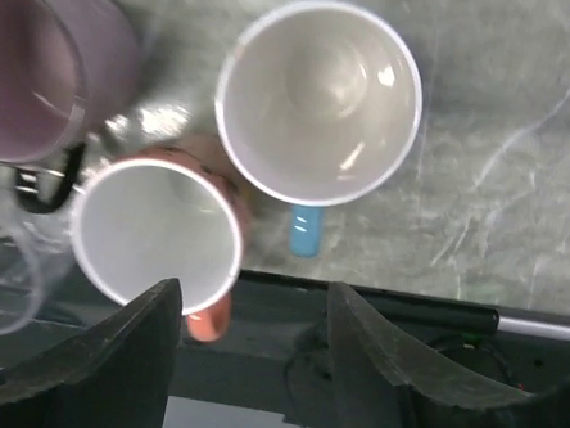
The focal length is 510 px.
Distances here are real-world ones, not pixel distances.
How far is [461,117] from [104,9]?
21.0 centimetres

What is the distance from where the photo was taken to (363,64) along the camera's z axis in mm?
296

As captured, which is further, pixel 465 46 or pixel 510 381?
pixel 510 381

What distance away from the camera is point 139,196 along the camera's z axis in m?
0.255

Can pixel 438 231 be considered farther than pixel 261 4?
Yes

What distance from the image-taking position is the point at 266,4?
0.947 ft

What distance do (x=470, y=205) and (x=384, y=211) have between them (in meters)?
0.053

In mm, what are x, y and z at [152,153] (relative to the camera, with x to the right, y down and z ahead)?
(-60, -27, 228)

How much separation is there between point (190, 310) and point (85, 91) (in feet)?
0.374

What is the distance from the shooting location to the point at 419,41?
288 millimetres

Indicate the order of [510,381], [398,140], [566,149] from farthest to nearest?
[510,381] > [566,149] > [398,140]

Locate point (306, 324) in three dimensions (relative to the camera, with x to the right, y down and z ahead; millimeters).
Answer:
(15, 79, 361)

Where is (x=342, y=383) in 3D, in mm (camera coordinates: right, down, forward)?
(13, 39, 115)

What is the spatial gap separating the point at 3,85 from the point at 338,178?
0.197m

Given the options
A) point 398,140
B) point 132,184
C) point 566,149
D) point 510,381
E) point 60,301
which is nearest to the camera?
point 398,140

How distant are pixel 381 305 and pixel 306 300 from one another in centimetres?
5.3

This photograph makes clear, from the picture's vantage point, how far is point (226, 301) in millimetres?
296

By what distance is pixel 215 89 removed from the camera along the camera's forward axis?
1.014 feet

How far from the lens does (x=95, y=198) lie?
0.762ft

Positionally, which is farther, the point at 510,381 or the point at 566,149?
the point at 510,381

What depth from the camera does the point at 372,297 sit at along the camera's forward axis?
35.2cm

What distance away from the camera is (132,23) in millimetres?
299

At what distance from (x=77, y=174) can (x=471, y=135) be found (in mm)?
238
